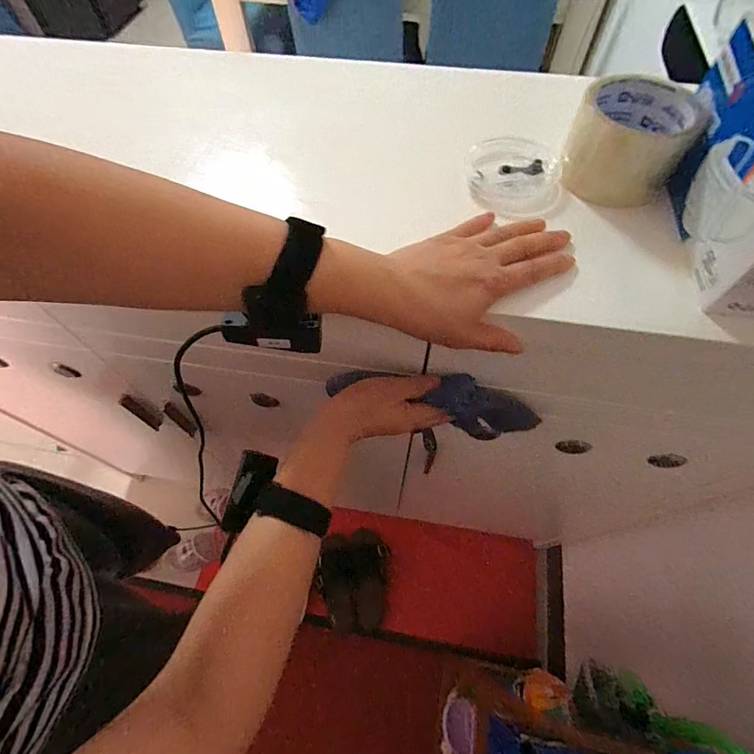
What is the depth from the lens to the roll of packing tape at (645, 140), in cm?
34.0
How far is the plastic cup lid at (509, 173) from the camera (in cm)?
35.6
